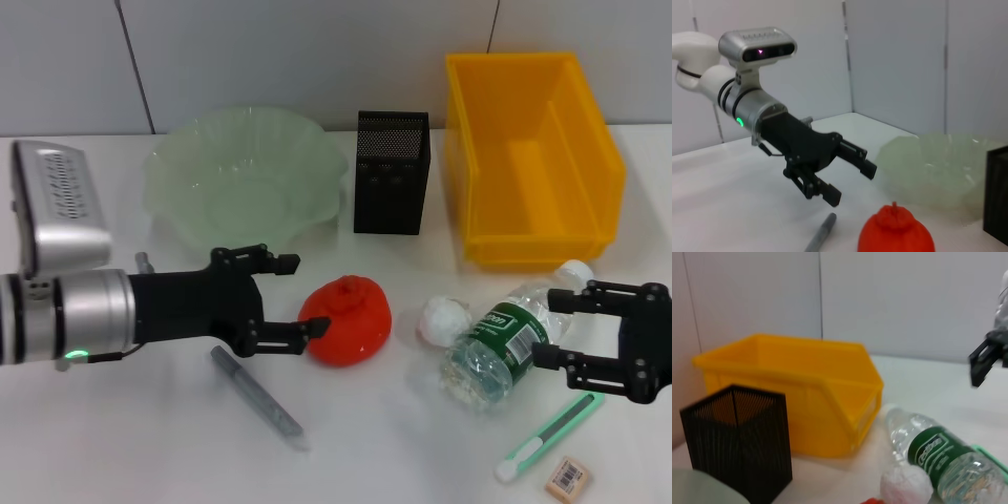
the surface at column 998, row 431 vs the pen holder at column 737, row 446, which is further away It's the surface at column 998, row 431.
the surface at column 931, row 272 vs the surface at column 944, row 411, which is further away It's the surface at column 931, row 272.
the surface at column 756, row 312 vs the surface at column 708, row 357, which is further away It's the surface at column 756, row 312.
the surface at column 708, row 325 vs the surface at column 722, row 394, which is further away It's the surface at column 708, row 325.
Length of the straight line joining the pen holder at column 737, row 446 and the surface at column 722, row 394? The distance is about 3.4 in.
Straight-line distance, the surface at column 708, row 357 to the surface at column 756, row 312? Straight line: 7.0 in.
